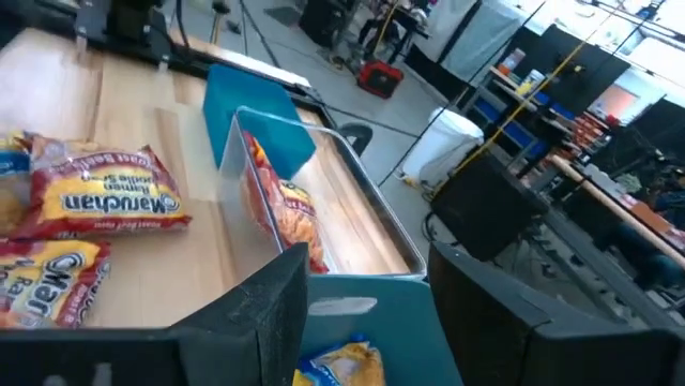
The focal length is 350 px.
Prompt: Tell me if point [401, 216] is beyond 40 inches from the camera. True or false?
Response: true

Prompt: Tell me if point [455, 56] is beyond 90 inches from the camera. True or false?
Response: true

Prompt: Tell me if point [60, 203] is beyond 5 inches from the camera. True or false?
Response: true

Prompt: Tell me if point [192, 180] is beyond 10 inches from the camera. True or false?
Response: true

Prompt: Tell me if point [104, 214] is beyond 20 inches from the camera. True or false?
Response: false

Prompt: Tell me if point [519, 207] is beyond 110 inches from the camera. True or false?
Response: false

